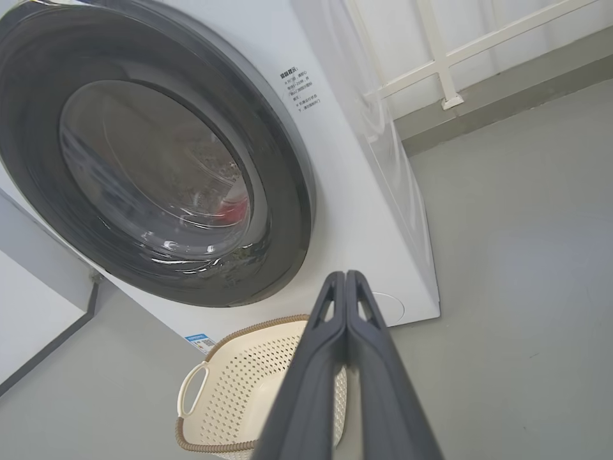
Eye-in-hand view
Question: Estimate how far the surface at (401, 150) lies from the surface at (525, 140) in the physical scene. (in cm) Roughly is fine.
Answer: Around 46 centimeters, point to point.

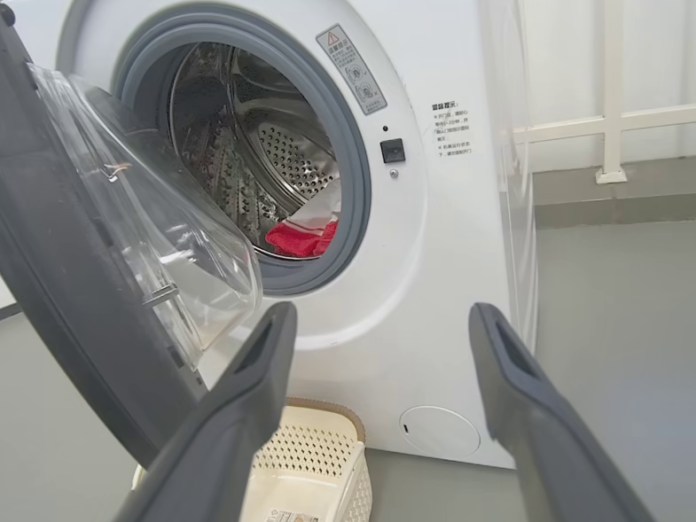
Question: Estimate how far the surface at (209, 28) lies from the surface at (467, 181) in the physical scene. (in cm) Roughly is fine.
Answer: Around 27 centimeters, point to point.

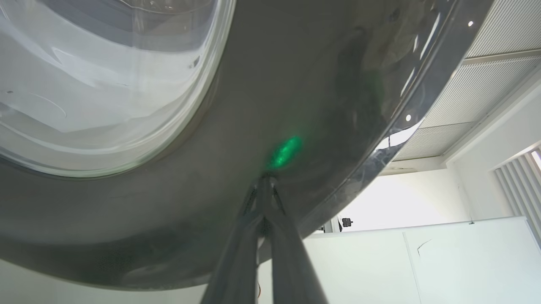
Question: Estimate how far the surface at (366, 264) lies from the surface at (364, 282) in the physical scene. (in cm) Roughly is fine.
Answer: Around 9 centimeters, point to point.

